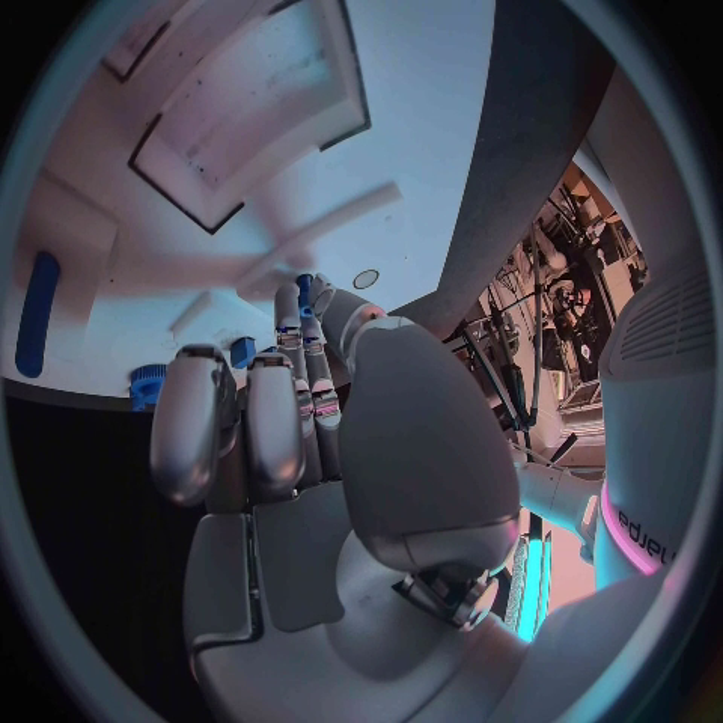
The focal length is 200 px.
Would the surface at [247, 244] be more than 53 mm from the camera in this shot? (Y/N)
Y
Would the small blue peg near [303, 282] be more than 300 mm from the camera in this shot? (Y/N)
N
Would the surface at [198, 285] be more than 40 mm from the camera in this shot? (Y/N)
Y
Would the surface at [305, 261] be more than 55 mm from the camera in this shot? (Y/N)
Y
